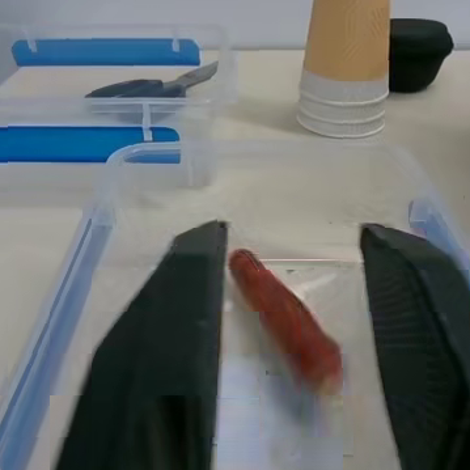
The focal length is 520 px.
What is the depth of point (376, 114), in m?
0.409
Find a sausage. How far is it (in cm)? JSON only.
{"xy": [313, 354], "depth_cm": 20.4}
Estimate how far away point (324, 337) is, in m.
0.212
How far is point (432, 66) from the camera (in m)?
0.459
